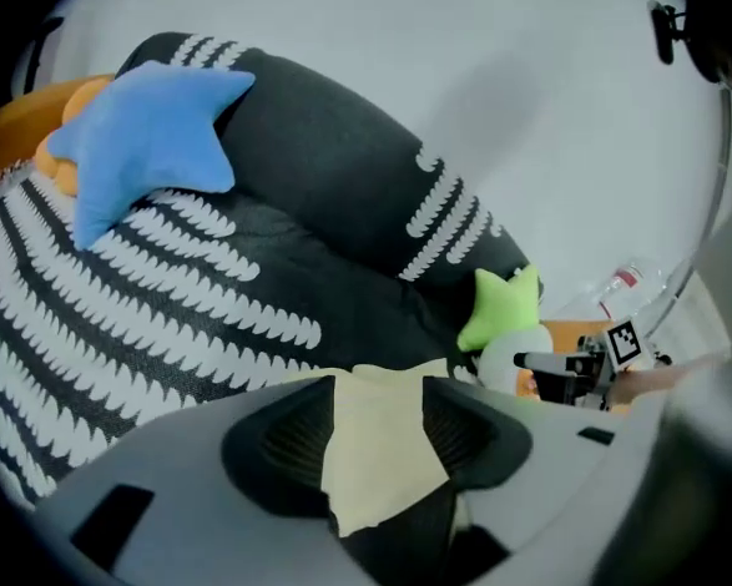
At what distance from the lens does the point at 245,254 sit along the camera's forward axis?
248mm

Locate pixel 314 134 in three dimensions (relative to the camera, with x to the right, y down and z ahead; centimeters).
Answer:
(-9.7, -28.7, 27.5)

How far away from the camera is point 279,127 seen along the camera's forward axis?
258mm

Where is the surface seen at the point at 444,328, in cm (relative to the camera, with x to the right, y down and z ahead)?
(18.5, 8.5, 42.1)

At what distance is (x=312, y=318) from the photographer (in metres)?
0.259

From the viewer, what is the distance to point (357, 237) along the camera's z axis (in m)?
0.395

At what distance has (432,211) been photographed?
1.242 feet

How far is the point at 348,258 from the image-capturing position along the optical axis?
40.7 cm

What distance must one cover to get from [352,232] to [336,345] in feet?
0.792

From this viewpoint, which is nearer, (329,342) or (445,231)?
(329,342)

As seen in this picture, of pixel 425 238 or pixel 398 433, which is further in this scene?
pixel 425 238

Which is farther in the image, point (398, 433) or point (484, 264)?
point (484, 264)

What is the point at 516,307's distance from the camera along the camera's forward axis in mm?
397

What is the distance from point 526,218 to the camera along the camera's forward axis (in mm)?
455

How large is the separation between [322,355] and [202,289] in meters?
0.165

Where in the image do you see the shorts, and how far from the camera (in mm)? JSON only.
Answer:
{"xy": [372, 458], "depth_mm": 164}

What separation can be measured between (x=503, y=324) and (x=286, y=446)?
490 millimetres

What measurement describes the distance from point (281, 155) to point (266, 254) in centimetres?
19.4
